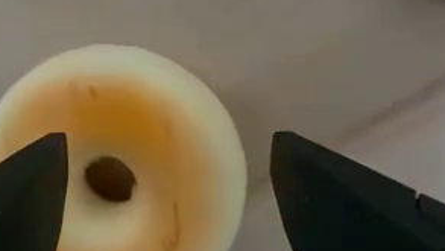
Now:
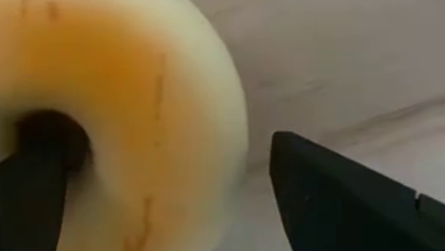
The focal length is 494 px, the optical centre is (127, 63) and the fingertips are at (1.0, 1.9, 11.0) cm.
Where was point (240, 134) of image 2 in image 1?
[239, 159]
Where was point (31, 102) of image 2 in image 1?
[90, 153]
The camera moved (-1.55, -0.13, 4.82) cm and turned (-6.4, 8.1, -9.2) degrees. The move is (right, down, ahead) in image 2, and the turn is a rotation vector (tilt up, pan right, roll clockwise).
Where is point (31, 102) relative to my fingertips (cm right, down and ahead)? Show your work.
Same point in image 1: (90, 153)
Lens distortion: small
Corrected for the turn = (90, 153) rotated by (6.4, -8.1, 9.2) degrees = (10, 86)
Shift in x = 10 - 31 = -21 px
Pixels from centre = 10 - 127 = -117 px
Depth = (focal length * move right - pixels from centre * move ahead) / shift = (494 * (-1.55) - (-117) * 4.82) / (-21) = (-765.7 - (-563.94)) / (-21) = -201.76 / (-21) = 9.6 cm
Right of the camera = (x - centre x) * depth / focal length = (31 - 127) * 9.6 / 494 = -1.9 cm
Down from the camera = (y - centre y) * depth / focal length = (102 - 63) * 9.6 / 494 = 0.8 cm
From the fingertips = (right, down, depth) - fingertips = (-1.9, 0.8, 9.6) - (1.0, 1.9, 11.0) = (-2.9, -1.1, -1.4) cm
Is that point where the fingertips would close? maybe
